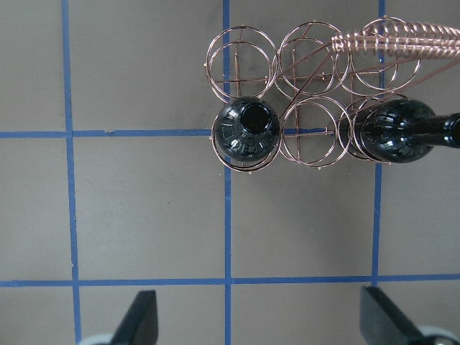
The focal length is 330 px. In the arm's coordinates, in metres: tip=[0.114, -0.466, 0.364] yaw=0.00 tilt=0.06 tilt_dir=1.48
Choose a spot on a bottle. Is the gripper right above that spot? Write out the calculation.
Bottle: pixel (246, 126)
Where the gripper would land: (238, 201)
Error right in the image ≈ 0.001 m
Error up in the image ≈ 0.093 m
Image right, in the arm's axes = (cos(yaw), sin(yaw)) = (cos(0.00), sin(0.00)) = (1.000, 0.000)
Image up, in the arm's axes = (-sin(yaw), cos(yaw)) = (0.000, 1.000)
Move = error right × image right + error up × image up = 0.001 × (1.000, 0.000) + 0.093 × (0.000, 1.000) = (0.001, 0.093) m
New position = tip + move = (0.114, -0.466) + (0.001, 0.093) = (0.115, -0.373) m
Distance to move = √(0.001² + 0.093²) = 0.093 m
Lined up (within 0.02 m)? 0.093 ≥ 0.02, so no
